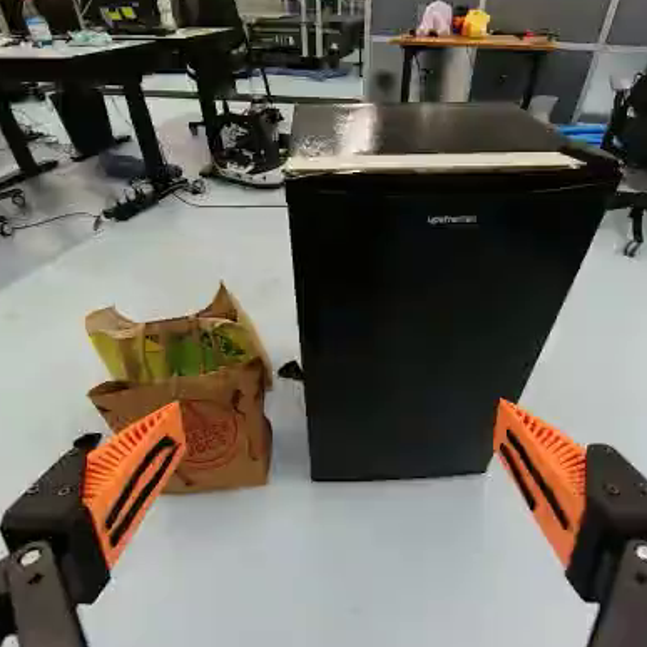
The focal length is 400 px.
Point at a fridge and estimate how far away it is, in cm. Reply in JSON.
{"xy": [435, 310], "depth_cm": 67.4}
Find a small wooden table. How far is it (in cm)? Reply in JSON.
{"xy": [473, 44], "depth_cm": 251.3}
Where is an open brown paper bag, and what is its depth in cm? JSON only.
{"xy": [203, 418], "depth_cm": 93.1}
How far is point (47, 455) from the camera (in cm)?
110.1
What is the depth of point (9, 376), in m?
1.32
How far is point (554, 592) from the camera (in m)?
0.85
